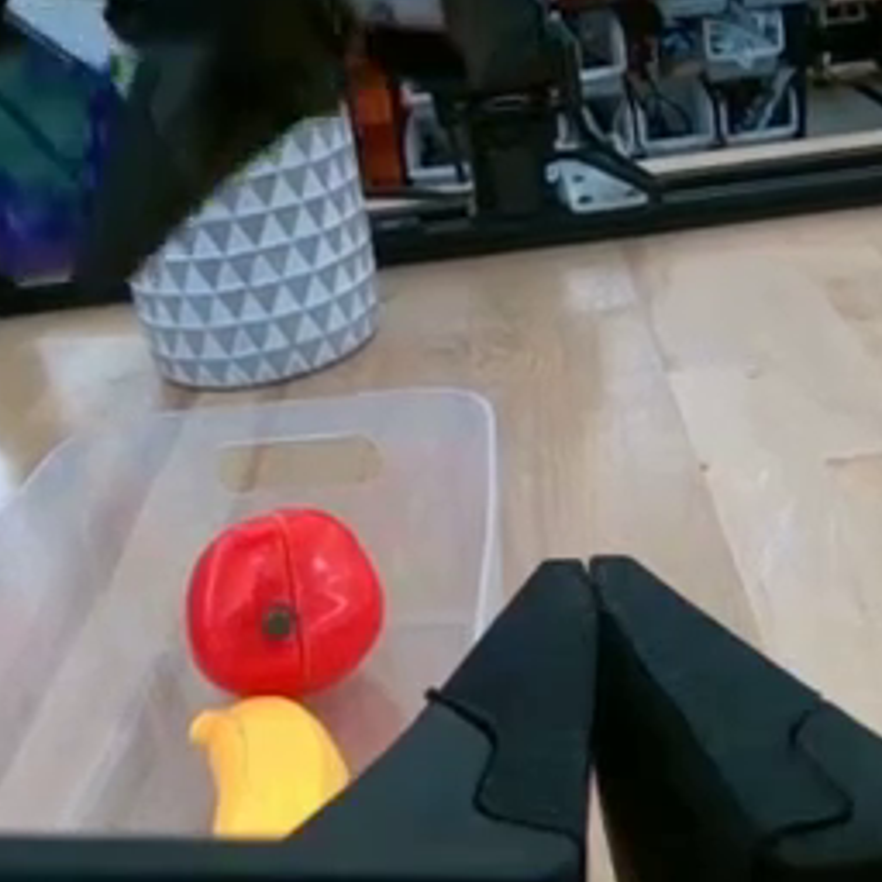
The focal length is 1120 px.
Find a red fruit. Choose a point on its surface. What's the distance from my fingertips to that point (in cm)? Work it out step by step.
Where the fingertips would meet: at (583, 606), depth ≈ 10.9 cm
Red fruit: at (280, 594), depth ≈ 31.5 cm
Ahead = object depth − fingertip depth = 31.5 − 10.9 = 20.6 cm
Right of the fingertips ≈ -6.5 cm
Down from the fingertips ≈ 3.2 cm
Total distance = √(ahead² + right² + down²) = √(20.6² + (-6.5)² + 3.2²) = 21.8 cm
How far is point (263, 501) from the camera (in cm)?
46.9
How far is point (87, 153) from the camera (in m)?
0.239
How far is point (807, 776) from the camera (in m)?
0.063
